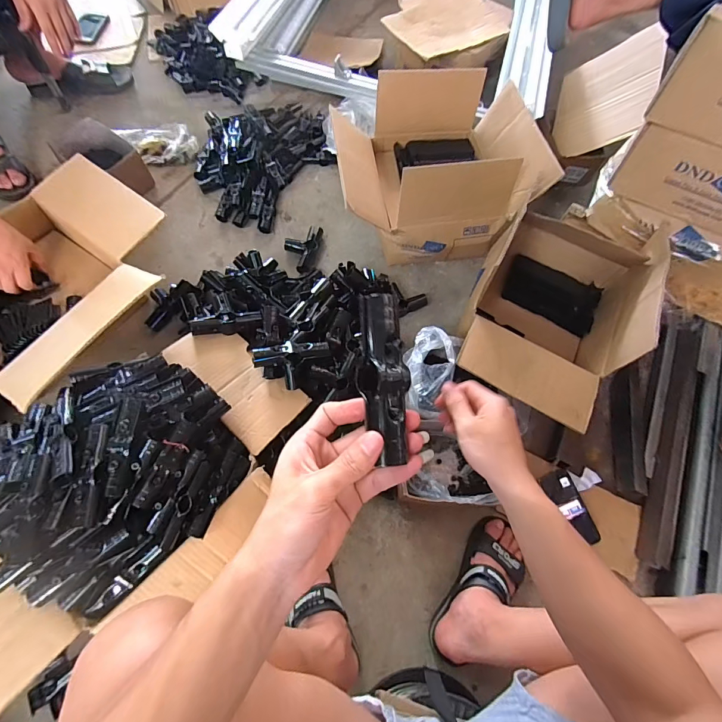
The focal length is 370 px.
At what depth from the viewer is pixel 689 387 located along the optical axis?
0.866 metres

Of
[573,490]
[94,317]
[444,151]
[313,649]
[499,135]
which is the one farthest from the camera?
[444,151]

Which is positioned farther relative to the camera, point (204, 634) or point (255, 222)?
point (255, 222)

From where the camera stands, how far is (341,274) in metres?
0.860

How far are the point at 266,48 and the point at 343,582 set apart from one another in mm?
1436

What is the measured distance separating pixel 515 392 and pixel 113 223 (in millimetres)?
881

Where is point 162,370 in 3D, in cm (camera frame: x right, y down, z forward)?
(-32.0, 1.5, 60.3)

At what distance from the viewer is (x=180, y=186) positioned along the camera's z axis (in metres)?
1.046

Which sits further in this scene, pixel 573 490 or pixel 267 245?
pixel 267 245

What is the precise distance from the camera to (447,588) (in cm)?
69.2

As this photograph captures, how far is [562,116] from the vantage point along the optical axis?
3.869 ft

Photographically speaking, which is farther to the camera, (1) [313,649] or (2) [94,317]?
(2) [94,317]

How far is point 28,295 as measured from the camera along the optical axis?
2.578 ft

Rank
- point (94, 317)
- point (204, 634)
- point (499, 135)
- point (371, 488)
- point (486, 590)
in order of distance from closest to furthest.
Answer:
point (204, 634)
point (371, 488)
point (486, 590)
point (94, 317)
point (499, 135)

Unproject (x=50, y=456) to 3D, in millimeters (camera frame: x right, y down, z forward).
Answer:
(-414, 127, 499)

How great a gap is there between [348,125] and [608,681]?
1.029 m

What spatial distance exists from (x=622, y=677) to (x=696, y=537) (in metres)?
0.562

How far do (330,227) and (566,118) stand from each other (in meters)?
0.832

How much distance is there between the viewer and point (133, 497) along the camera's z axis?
1.722 ft

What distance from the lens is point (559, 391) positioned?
0.708 metres

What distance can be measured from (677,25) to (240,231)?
3.075 feet

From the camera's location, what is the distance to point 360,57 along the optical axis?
1.316 meters

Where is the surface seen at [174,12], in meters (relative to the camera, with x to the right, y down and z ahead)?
(-0.661, -1.233, 1.325)
